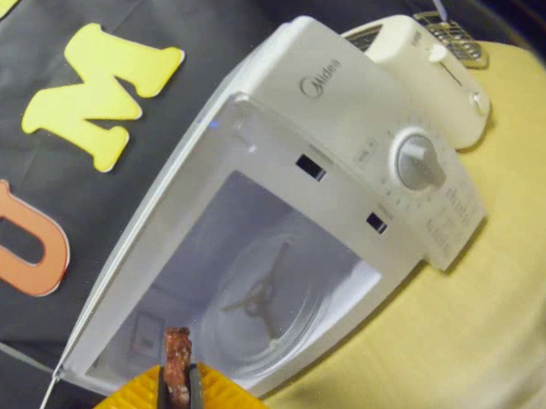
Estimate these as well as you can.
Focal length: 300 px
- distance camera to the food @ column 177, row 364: 4.5in.
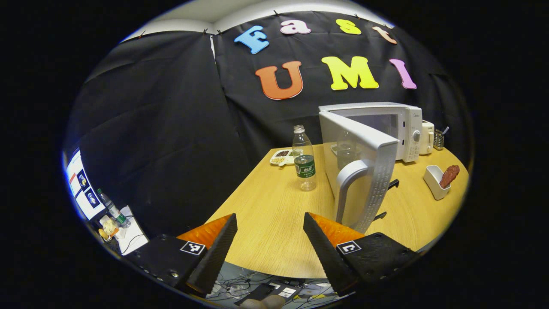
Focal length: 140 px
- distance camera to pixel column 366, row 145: 4.9in.
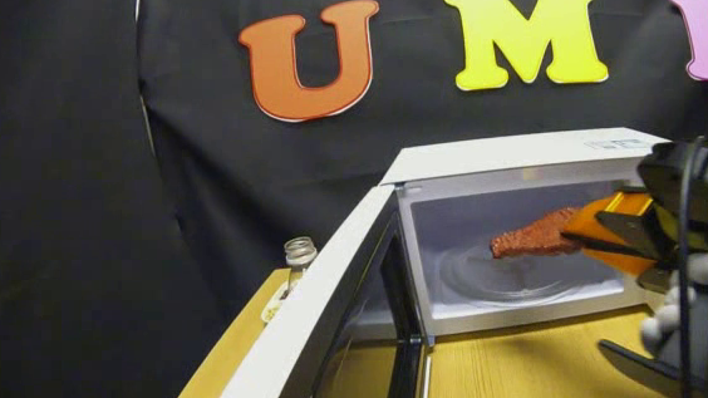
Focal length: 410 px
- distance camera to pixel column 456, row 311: 18.2in.
